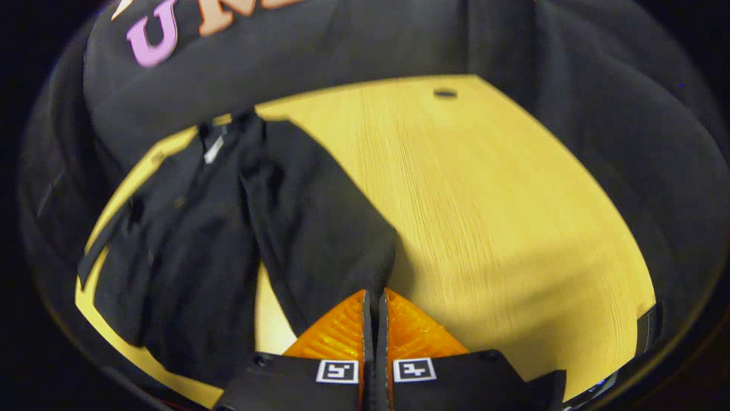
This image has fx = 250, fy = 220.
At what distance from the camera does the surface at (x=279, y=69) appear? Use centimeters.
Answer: It's 60.1 cm away.
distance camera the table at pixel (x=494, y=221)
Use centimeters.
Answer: Maybe 22.9 cm.
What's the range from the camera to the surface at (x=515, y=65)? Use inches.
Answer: Around 22.7 in.
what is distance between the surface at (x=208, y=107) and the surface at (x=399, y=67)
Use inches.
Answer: My estimate is 25.1 in.
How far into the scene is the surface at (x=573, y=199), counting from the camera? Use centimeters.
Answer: Its depth is about 22.7 cm.
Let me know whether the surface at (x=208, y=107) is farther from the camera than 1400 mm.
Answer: Nope
